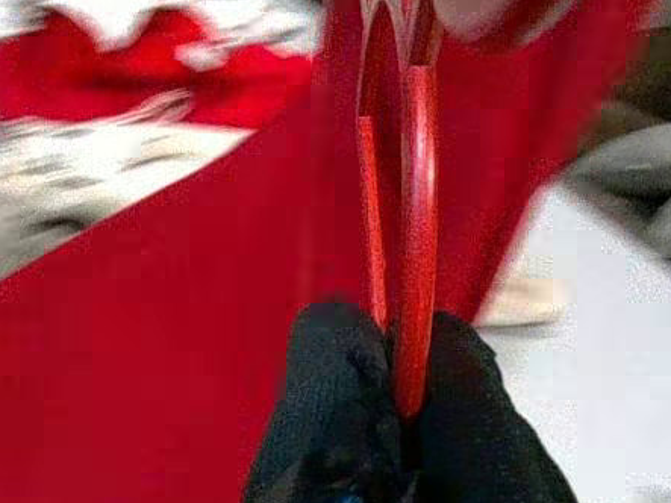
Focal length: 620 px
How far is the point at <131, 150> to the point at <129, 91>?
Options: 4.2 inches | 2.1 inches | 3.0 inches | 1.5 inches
3.0 inches
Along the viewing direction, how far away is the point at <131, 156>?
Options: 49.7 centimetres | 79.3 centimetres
49.7 centimetres
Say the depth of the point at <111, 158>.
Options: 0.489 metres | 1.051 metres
0.489 metres
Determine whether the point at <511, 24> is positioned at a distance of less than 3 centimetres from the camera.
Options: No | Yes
No
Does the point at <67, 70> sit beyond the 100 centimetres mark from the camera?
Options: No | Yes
No
